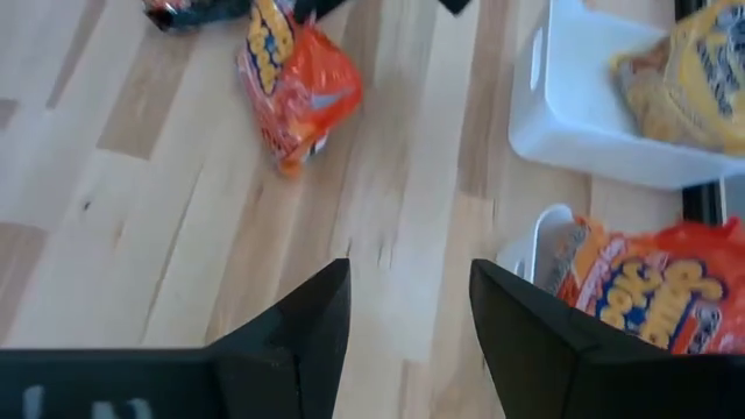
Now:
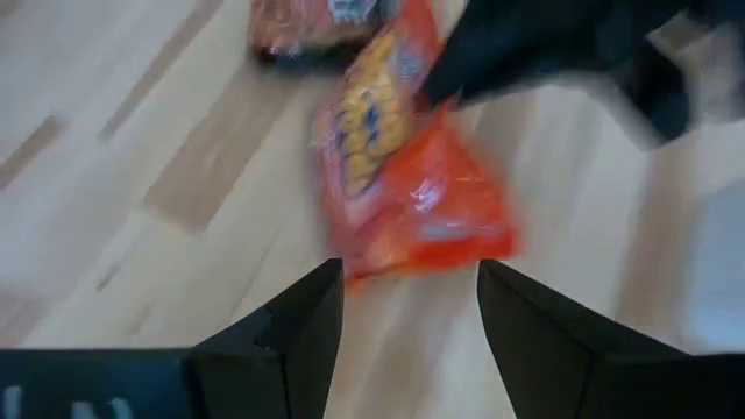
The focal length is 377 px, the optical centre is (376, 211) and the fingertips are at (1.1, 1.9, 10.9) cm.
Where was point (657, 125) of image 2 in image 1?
[447, 4]
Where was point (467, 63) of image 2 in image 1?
out of view
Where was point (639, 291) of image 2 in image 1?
[477, 135]
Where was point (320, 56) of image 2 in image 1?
[205, 8]
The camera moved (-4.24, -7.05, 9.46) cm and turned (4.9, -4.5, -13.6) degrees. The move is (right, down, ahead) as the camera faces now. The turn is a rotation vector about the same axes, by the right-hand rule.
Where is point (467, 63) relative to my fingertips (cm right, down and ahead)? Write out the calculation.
Match in image 1: out of view, so can't triangulate
Depth by eye ≈ 16.6 cm
Right of the camera = (x - centre x) × depth / focal length = (467 - 376) × 16.6 / 377 = 4.0 cm
Down from the camera = (y - centre y) × depth / focal length = (63 - 211) × 16.6 / 377 = -6.5 cm
From the fingertips = (right, down, depth) - fingertips = (4.0, -6.5, 16.6) - (1.1, 1.9, 10.9) = (2.9, -8.4, 5.7) cm
Between the fingers? no
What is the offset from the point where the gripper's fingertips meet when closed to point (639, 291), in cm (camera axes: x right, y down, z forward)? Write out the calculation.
Match in image 1: (477, 135)
Lens distortion: small
With the camera's turn undone = (477, 135) rotated by (-4.9, 4.5, 13.6) degrees = (520, 196)
Parallax in x = 520 - 639 = -119 px
Pixels from centre = 520 - 376 = 144 px
Depth = (focal length × move right - pixels from centre × move ahead) / parallax = (377 × (-4.24) - 144 × 9.46) / (-119) = (-1598.48 - 1362.24) / (-119) = -2960.72 / (-119) = 24.9 cm
Right of the camera ≈ 17.6 cm
Down from the camera ≈ 5.4 cm
From the fingertips = (right, down, depth) - fingertips = (17.6, 5.4, 24.9) - (1.1, 1.9, 10.9) = (16.5, 3.5, 14.0) cm
Between the fingers? no
